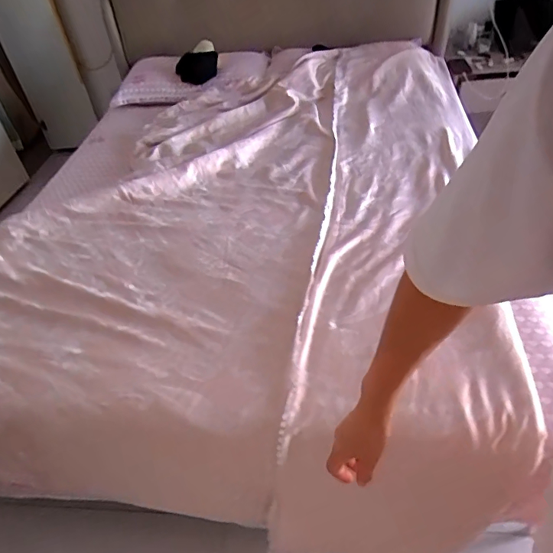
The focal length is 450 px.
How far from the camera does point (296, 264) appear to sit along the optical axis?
1.057 m

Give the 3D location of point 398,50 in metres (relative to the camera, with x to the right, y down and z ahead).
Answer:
(0.430, -0.793, 1.573)

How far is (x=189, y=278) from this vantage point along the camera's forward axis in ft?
3.461

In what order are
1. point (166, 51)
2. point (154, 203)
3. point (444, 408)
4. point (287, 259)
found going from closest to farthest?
point (444, 408) → point (287, 259) → point (154, 203) → point (166, 51)

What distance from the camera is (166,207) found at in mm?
1225

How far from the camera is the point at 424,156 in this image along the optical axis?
1.326 meters

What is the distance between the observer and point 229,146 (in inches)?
51.54

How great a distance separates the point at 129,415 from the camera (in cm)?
83.8

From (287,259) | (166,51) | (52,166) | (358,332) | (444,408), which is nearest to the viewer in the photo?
(444,408)

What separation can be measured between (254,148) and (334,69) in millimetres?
447

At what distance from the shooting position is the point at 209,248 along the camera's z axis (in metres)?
1.121

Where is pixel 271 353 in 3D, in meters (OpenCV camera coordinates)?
(-0.009, 0.156, 0.903)

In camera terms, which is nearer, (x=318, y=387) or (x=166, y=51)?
(x=318, y=387)

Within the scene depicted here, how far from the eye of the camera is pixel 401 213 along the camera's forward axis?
1.156 m

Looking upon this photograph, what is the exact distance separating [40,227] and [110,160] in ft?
1.129

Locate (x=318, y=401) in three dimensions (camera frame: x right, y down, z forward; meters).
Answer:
(0.076, 0.228, 0.814)

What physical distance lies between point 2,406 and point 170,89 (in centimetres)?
106.5

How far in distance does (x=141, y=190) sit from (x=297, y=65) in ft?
2.262

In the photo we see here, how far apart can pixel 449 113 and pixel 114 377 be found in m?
1.303

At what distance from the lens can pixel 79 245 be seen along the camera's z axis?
1.151 m

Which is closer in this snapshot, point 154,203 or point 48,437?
point 48,437

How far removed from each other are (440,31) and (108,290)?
1579mm
